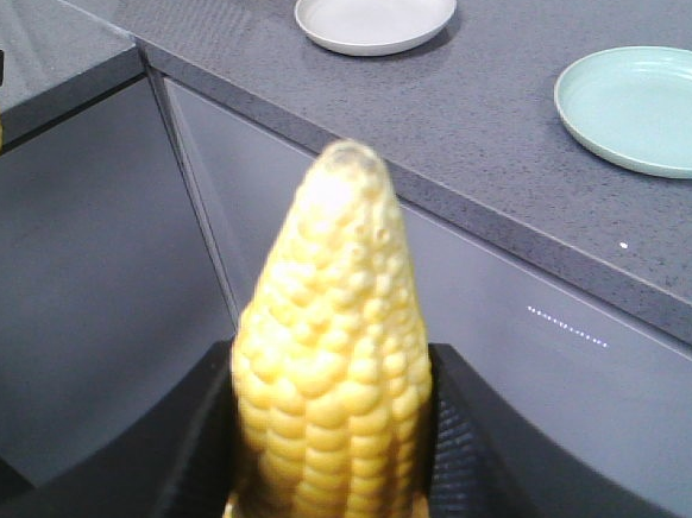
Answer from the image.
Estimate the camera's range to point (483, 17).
I'd estimate 74.0 cm.
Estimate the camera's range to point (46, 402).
I'd estimate 98.3 cm.
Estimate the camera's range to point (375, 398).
I'd estimate 9.4 cm.
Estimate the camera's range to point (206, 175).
I'd estimate 90.7 cm.
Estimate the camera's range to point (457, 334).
I'd estimate 68.6 cm.
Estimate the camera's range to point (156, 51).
I'd estimate 75.6 cm.
